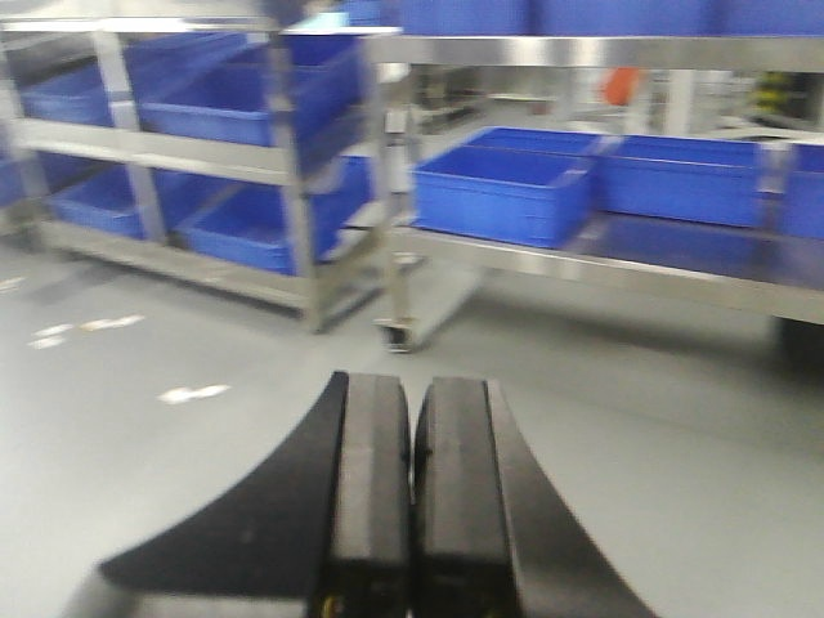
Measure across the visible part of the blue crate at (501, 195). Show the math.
Actual size ≈ 46.3 cm
Edges: (416, 186), (590, 205)
Apparent size = sqrt((590 - 416)^2 + (205 - 186)^2) = 175 px
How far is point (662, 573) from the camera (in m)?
1.121
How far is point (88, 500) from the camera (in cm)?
136.1
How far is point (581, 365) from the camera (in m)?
1.727
